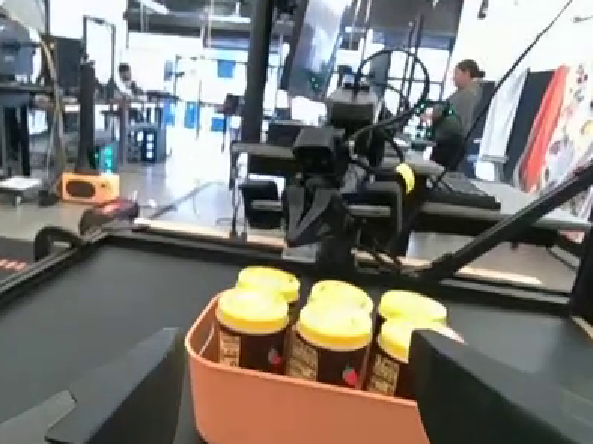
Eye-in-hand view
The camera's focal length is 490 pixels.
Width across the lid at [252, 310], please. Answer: approximately 1.8 inches
